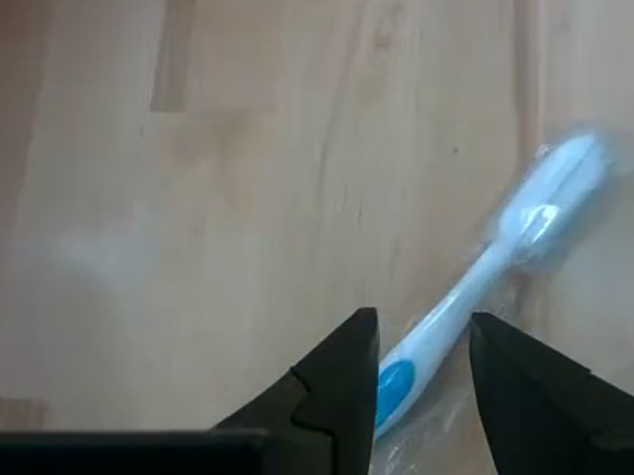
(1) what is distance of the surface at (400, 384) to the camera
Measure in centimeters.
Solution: 12.3 cm.
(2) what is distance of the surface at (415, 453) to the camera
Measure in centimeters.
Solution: 12.7 cm.
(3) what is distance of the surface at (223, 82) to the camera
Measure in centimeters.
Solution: 16.2 cm.
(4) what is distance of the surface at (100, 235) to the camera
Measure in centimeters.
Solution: 16.6 cm.
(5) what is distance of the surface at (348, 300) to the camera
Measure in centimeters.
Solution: 13.9 cm.
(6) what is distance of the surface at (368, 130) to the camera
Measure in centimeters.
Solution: 14.5 cm.
